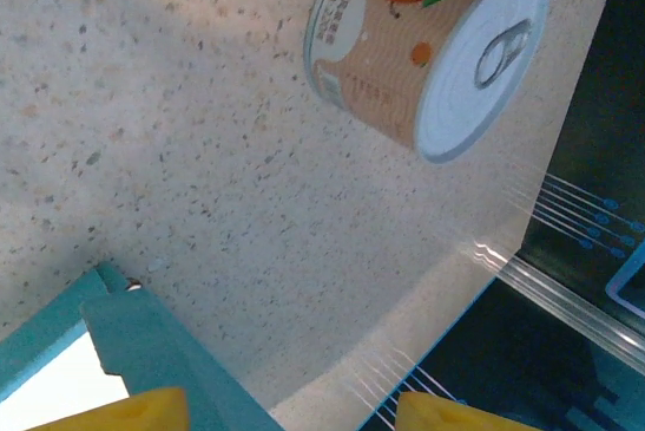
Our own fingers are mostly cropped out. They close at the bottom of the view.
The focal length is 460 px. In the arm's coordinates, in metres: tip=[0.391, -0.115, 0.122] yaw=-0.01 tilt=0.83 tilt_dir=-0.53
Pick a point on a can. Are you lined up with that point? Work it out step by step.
Can: at (422, 49)
Going straight down, the gripper lands at: (55, 166)
Error right in the picture ≈ 0.112 m
Error up in the picture ≈ 0.020 m
Picture right, in the arm's axes = (cos(yaw), sin(yaw)) = (cos(-0.01), sin(-0.01)) = (1.000, -0.010)
Picture up, in the arm's axes = (-sin(yaw), cos(yaw)) = (0.010, 1.000)
Move = error right · picture right + error up · picture up = 0.112 · (1.000, -0.010) + 0.020 · (0.010, 1.000) = (0.112, 0.019) m
New position = tip + move = (0.391, -0.115) + (0.112, 0.019) = (0.503, -0.096) m
Length of the move = √(0.112² + 0.019²) = 0.114 m
Lined up (within 0.02 m)? 0.114 ≥ 0.02, so no
